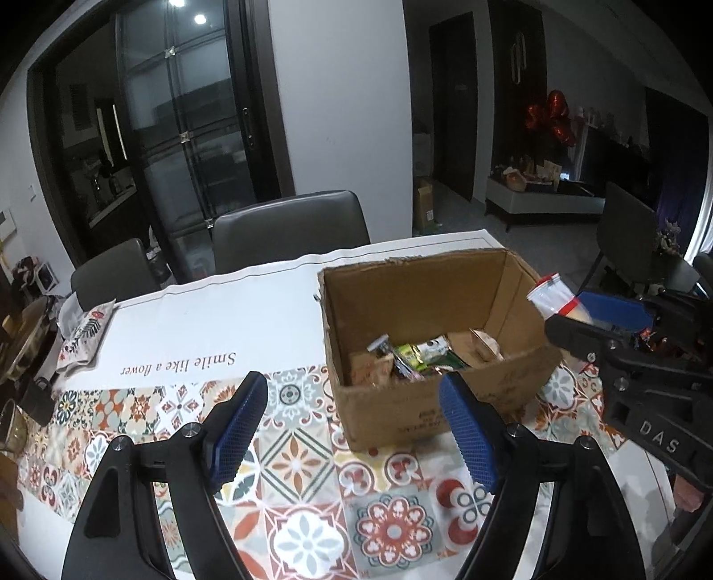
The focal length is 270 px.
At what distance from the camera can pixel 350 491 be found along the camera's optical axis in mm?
245

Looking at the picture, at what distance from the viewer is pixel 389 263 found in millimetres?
286

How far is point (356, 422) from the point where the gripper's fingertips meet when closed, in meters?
0.102

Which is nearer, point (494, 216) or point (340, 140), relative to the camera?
point (340, 140)

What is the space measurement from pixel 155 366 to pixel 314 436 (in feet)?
1.068

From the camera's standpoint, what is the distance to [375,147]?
1141mm

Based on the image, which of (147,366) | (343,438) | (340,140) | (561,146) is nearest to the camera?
(343,438)

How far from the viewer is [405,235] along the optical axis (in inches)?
58.77

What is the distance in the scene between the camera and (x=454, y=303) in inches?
13.30

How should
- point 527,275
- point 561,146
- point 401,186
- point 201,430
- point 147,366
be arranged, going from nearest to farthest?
point 201,430
point 527,275
point 147,366
point 401,186
point 561,146

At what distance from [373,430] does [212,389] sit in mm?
258

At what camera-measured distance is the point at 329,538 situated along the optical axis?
20.5 cm

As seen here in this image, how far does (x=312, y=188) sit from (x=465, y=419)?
1.301 metres

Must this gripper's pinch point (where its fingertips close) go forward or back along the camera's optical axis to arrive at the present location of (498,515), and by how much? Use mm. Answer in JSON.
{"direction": "back", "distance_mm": 86}

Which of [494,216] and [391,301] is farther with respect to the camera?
[494,216]

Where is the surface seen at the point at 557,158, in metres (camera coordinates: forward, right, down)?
(1.816, 1.964, -1.395)

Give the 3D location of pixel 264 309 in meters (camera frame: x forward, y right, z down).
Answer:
(0.475, -0.160, 0.011)

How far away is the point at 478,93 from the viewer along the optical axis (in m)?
1.767

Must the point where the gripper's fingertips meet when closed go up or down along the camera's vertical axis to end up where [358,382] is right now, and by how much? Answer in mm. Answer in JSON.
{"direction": "down", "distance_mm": 55}

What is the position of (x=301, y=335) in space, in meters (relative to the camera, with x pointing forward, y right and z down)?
(0.423, -0.080, 0.050)

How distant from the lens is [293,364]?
0.382 metres

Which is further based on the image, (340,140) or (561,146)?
(561,146)

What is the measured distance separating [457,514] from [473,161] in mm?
2853

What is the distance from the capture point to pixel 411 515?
8.56 inches

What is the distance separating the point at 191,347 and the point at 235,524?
308 mm

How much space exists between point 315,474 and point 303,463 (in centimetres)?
2.0

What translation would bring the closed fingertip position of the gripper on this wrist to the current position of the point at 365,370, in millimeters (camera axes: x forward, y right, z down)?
(184, 14, 44)
